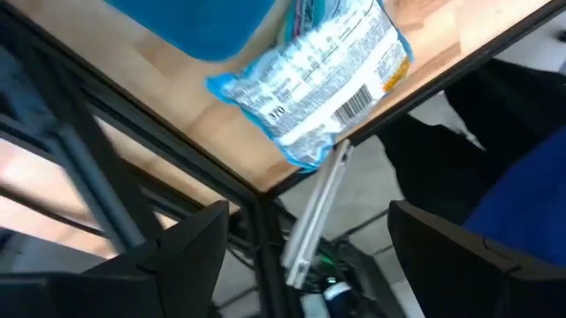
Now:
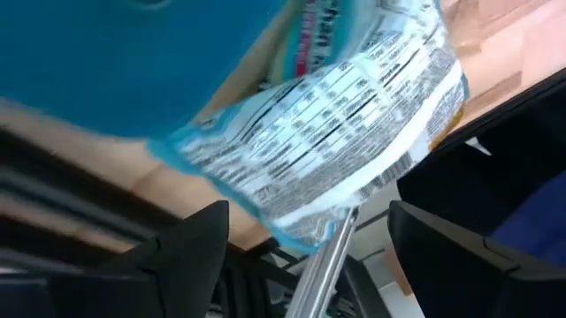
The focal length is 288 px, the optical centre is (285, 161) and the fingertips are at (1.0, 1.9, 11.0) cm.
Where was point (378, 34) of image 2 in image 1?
[338, 11]
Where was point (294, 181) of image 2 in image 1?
[293, 104]
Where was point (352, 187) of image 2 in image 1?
[330, 110]
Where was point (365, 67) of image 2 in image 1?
[330, 30]
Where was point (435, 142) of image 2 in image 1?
[388, 85]
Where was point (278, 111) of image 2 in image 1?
[282, 59]
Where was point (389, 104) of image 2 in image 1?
[347, 52]
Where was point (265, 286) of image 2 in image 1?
[278, 223]
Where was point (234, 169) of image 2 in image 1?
[257, 97]
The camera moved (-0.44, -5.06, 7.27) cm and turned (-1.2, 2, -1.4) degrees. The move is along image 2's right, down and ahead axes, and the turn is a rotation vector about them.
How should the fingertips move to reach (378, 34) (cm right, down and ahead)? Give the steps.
In image 1: (338, 11)
Lens distortion: small
With the camera's turn undone = (338, 11) rotated by (1.2, -2, 1.4) degrees = (332, 5)
Disparity in x = 332 − 378 = -46 px
Pixels from centre = 332 − 285 = 47 px
Depth = (focal length × move right − pixels from centre × move ahead) ÷ disparity = (288 × (-0.44) − 47 × 7.27) ÷ (-46) = (-126.72 − 341.69) ÷ (-46) = -468.41 ÷ (-46) = 10.2 cm
Right of the camera = (x − centre x) × depth ÷ focal length = (378 − 285) × 10.2 ÷ 288 = 3.3 cm
Down from the camera = (y − centre y) × depth ÷ focal length = (34 − 161) × 10.2 ÷ 288 = -4.5 cm
Offset = (right, down, depth) − fingertips = (3.3, -4.5, 10.2) − (1.0, 1.9, 11.0) = (2.3, -6.4, -0.8) cm
Between the fingers? no
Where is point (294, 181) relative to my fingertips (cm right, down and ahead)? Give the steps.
In image 1: (293, 104)
Lens distortion: small
With the camera's turn undone = (293, 104) rotated by (1.2, -2, 1.4) degrees = (284, 98)
Disparity in y = 98 − 181 = -83 px
Pixels from centre = 98 − 161 = -63 px
Depth = (focal length × move down − pixels from centre × move ahead) ÷ disparity = (288 × (-5.06) − (-63) × 7.27) ÷ (-83) = (-1457.28 − (-458.01)) ÷ (-83) = -999.27 ÷ (-83) = 12.0 cm
Right of the camera = (x − centre x) × depth ÷ focal length = (294 − 285) × 12.0 ÷ 288 = 0.4 cm
Down from the camera = (y − centre y) × depth ÷ focal length = (181 − 161) × 12.0 ÷ 288 = 0.8 cm
Offset = (right, down, depth) − fingertips = (0.4, 0.8, 12.0) − (1.0, 1.9, 11.0) = (-0.6, -1.1, 1.0) cm
Between the fingers? maybe
